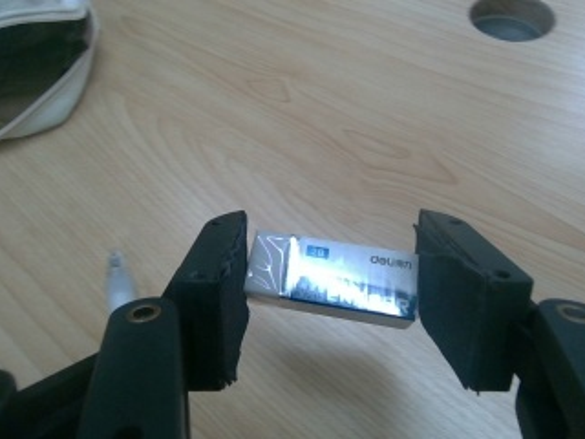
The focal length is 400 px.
### Quick one: depth of the spot at pixel (158, 134)? (in centimeters) Answer in a sentence.
The depth is 21.8 cm.

### Where along the depth axis is the spot at pixel (370, 94), counting from the camera? (in centimeters) Answer in a sentence.
It's about 21.8 cm away.

### Distance of the spot at pixel (33, 322) from the lens? (in centimeters) Tell me briefly.
About 16.9 cm.

### Depth-wise, the spot at pixel (134, 375) or the spot at pixel (81, 94): which comes first? Tell me briefly.
The spot at pixel (134, 375), by the look of it.

### Estimate depth: the spot at pixel (382, 180). (in centimeters) Tell me briefly.
Roughly 18.8 cm.

### distance from camera to the spot at pixel (499, 61)? (in centimeters) Tell me briefly.
Around 22.2 cm.

